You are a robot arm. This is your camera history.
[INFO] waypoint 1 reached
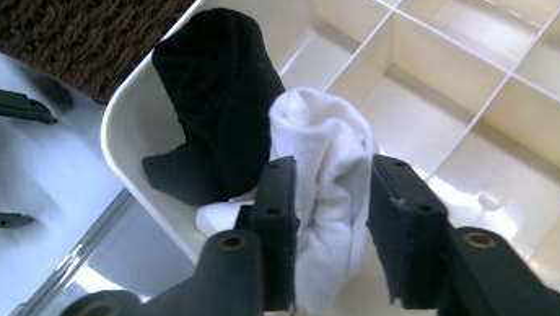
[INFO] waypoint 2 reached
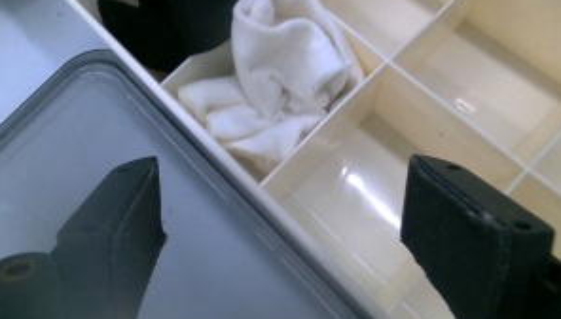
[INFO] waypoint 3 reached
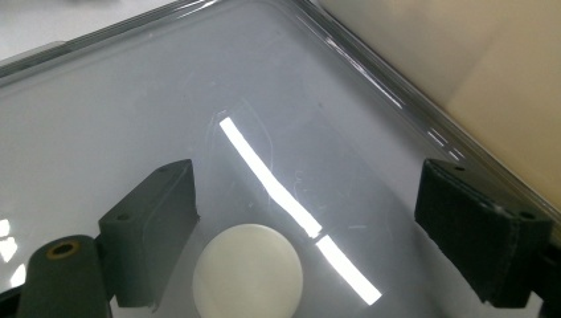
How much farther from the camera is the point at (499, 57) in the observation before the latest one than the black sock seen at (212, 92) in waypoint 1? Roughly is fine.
54mm

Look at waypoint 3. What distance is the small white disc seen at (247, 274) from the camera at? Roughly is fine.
~95mm

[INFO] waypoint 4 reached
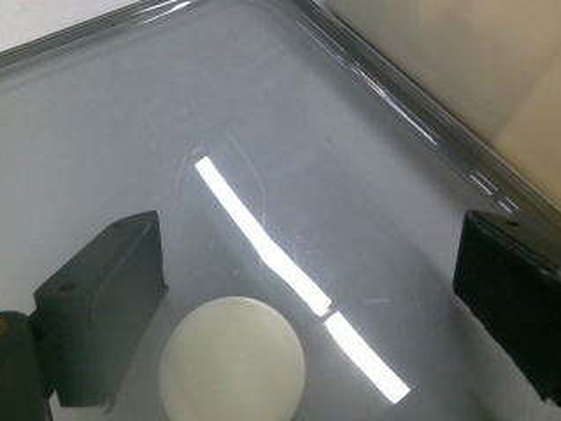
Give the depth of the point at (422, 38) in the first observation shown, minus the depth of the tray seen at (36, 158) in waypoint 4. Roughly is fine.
30mm

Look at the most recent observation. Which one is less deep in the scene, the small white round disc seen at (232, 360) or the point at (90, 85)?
the small white round disc seen at (232, 360)

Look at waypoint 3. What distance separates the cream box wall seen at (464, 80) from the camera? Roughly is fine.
~109mm

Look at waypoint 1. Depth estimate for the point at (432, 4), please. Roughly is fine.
~187mm

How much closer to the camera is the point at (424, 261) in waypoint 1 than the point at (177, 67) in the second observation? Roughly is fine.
100mm

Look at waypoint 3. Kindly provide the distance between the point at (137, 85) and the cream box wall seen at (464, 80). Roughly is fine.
~143mm

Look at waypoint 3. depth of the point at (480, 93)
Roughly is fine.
~105mm

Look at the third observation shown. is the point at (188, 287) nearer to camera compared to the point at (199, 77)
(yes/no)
yes

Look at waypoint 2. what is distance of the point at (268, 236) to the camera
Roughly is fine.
~188mm

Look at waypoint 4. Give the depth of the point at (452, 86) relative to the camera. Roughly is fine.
~127mm

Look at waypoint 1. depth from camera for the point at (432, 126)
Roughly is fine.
~184mm

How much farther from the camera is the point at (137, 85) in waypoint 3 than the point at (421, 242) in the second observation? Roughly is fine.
43mm

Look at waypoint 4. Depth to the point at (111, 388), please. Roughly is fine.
~66mm

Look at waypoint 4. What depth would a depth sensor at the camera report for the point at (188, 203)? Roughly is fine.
~121mm

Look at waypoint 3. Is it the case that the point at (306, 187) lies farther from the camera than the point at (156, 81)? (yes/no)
no

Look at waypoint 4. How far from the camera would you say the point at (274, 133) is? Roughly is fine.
~134mm

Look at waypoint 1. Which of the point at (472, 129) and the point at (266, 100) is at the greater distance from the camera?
the point at (472, 129)

